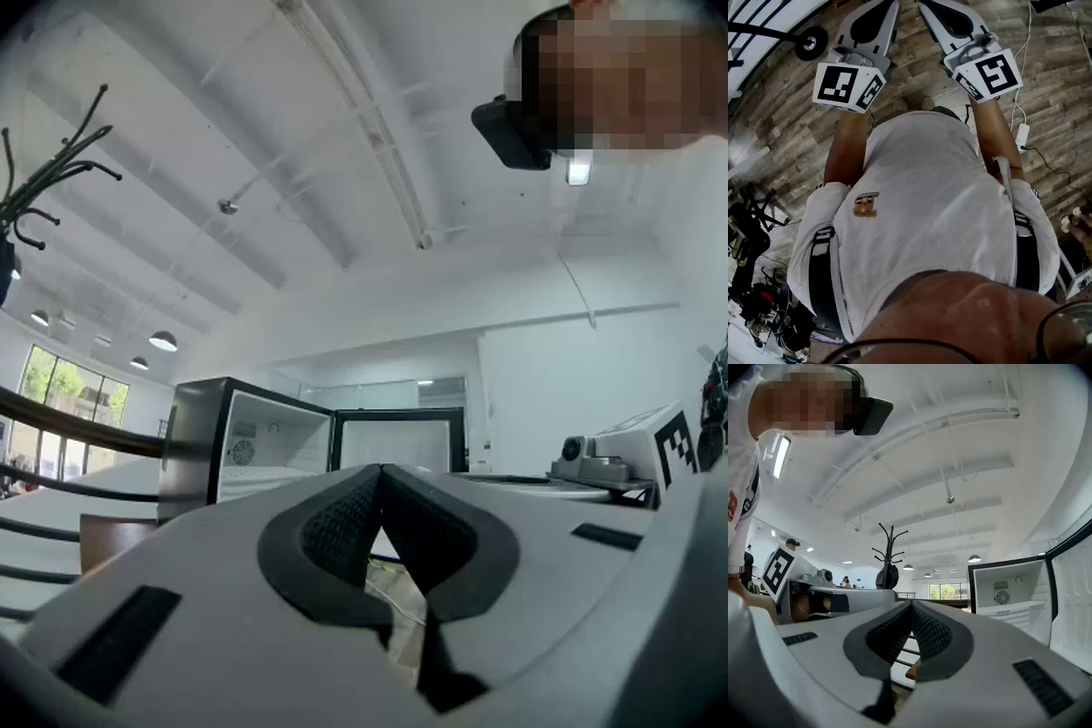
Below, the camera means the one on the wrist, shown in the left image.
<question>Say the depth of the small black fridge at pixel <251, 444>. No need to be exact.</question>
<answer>Around 0.78 metres</answer>
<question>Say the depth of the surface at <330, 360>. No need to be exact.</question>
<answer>Around 3.53 metres</answer>
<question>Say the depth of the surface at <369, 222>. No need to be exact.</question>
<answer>Around 2.78 metres</answer>
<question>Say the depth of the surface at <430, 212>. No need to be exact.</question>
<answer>Around 2.42 metres</answer>
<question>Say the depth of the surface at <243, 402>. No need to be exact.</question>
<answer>Around 0.61 metres</answer>
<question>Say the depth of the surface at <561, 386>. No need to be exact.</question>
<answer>Around 1.62 metres</answer>
